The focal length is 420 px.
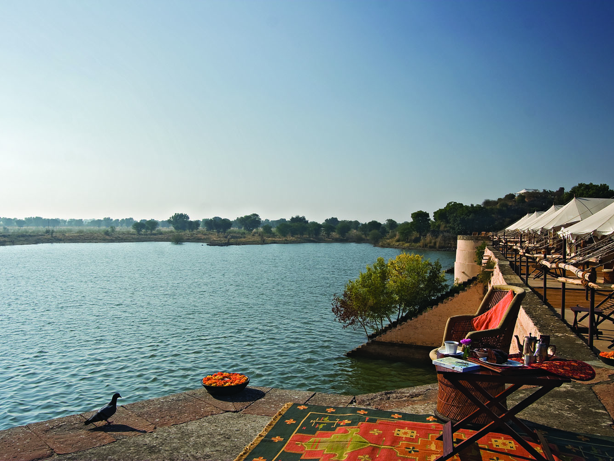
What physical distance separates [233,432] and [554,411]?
171 inches

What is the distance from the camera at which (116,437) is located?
6.55m

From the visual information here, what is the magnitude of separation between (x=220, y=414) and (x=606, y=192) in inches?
2808

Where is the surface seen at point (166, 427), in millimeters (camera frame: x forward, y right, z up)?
(6654, -2233, -3124)

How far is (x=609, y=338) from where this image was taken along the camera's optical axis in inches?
343

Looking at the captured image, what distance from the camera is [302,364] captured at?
825 inches

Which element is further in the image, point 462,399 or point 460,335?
point 460,335

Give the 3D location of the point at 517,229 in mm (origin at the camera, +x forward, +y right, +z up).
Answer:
(36945, 18212, 77)

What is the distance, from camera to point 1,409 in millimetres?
15140

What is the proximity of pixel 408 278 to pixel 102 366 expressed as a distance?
1809cm

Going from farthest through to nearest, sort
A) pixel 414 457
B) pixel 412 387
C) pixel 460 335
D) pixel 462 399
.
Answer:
pixel 412 387
pixel 460 335
pixel 462 399
pixel 414 457

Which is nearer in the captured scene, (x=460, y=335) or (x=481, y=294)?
(x=460, y=335)

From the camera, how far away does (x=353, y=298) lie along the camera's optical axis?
86.0 feet

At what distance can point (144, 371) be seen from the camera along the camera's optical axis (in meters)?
19.3

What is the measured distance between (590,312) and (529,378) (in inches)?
160

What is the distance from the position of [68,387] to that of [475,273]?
107 feet

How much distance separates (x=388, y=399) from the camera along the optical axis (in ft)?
23.2

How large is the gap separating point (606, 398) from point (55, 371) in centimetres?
2139

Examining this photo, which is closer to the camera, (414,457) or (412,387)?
(414,457)

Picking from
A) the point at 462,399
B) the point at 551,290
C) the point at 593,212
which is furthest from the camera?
the point at 593,212

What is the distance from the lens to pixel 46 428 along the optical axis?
733 centimetres

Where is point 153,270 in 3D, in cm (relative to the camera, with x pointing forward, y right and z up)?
(6718, -2463, -651)

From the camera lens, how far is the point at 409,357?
22.5m
